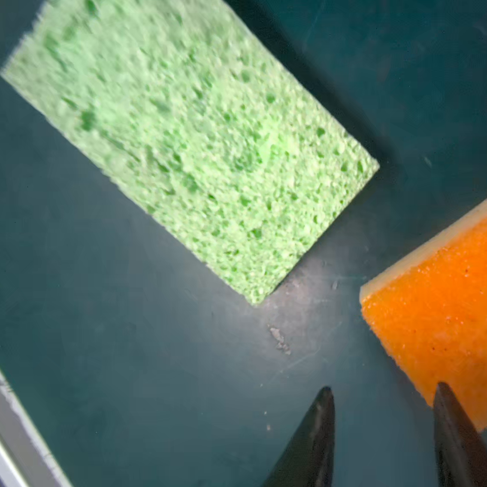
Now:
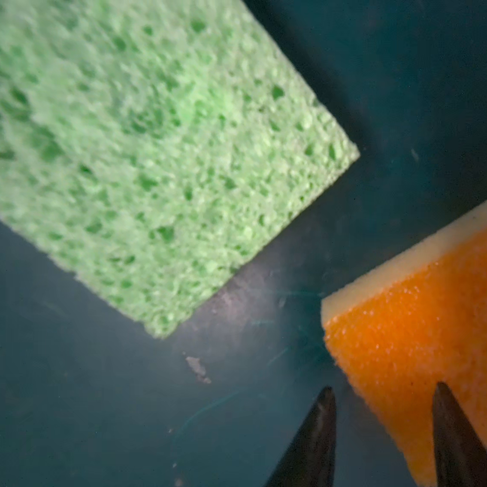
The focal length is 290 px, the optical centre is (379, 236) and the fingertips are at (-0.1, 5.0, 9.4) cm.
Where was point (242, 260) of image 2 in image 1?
[304, 248]
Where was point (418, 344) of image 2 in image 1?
[435, 314]
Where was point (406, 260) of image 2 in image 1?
[427, 245]
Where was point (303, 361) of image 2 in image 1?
[355, 331]
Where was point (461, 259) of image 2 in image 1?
[463, 244]
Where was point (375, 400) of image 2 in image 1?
[404, 360]
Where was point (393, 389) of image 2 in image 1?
[418, 353]
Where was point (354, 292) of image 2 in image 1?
[387, 272]
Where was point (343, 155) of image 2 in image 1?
[367, 168]
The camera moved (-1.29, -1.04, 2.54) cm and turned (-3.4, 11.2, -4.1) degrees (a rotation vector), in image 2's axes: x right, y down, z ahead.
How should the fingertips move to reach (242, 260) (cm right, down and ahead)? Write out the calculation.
In image 1: (304, 248)
Lens distortion: small
Corrected for the turn = (304, 248) rotated by (3.4, -11.2, 4.1) degrees = (239, 223)
Parallax in y = 223 - 260 = -37 px
Pixels from centre = 223 - 236 = -13 px
Depth = (focal length · move down - pixels from centre · move ahead) / parallax = (290 · (-1.04) - (-13) · 2.54) / (-37) = (-301.6 - (-33.02)) / (-37) = -268.58 / (-37) = 7.3 cm
Right of the camera = (x - centre x) · depth / focal length = (242 - 379) · 7.3 / 290 = -3.4 cm
Down from the camera = (y - centre y) · depth / focal length = (260 - 236) · 7.3 / 290 = 0.6 cm
From the fingertips = (right, down, depth) - fingertips = (-3.4, 0.6, 7.3) - (-0.1, 5.0, 9.4) = (-3.3, -4.4, -2.1) cm
Between the fingers? no
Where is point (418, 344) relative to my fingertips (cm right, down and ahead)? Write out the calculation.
In image 1: (435, 314)
Lens distortion: small
Corrected for the turn = (435, 314) rotated by (3.4, -11.2, 4.1) degrees = (372, 296)
Parallax in y = 296 - 344 = -48 px
Pixels from centre = 296 - 236 = 60 px
Depth = (focal length · move down - pixels from centre · move ahead) / parallax = (290 · (-1.04) - 60 · 2.54) / (-48) = (-301.6 - 152.4) / (-48) = -454 / (-48) = 9.5 cm
Right of the camera ≈ 1.3 cm
Down from the camera ≈ 3.3 cm
From the fingertips = (right, down, depth) - fingertips = (1.3, 3.3, 9.5) - (-0.1, 5.0, 9.4) = (1.4, -1.7, 0.1) cm
Between the fingers? maybe
